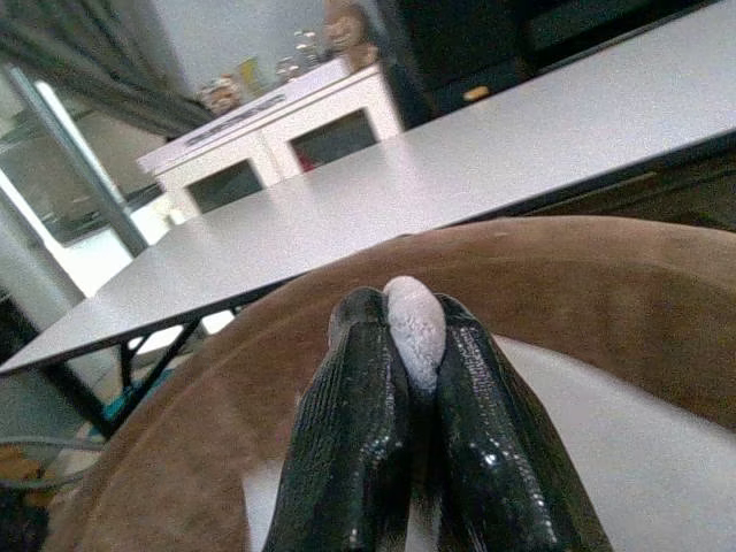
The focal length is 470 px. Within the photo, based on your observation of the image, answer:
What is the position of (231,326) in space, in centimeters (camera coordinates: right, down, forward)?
(-18.0, 7.4, 61.3)

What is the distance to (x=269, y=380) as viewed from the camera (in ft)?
1.81

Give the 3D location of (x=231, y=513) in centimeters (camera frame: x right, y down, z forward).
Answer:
(-15.4, 27.4, 52.3)

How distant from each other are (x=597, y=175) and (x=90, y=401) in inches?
39.28

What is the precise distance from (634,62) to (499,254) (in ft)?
2.02

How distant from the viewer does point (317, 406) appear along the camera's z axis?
6.3cm

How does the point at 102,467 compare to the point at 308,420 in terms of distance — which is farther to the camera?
the point at 102,467

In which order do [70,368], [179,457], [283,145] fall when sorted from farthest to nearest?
1. [283,145]
2. [70,368]
3. [179,457]

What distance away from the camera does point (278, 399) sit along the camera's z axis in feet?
1.79

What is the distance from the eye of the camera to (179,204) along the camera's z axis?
1354 mm

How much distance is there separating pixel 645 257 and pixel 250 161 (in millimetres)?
1064

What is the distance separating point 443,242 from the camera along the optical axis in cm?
54.3

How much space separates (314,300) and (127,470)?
28.1cm

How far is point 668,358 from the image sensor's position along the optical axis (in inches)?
15.12

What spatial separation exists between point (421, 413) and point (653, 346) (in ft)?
1.32

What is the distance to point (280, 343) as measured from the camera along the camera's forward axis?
56.2 centimetres

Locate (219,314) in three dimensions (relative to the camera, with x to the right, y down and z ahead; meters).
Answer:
(-0.226, 0.067, 0.706)

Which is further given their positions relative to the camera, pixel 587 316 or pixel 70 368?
pixel 70 368

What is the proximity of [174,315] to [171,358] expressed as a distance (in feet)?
1.55

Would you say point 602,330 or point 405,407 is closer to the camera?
point 405,407

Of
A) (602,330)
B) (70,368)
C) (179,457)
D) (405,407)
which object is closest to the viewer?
(405,407)

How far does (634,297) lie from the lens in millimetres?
410

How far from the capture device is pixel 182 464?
1.721 feet
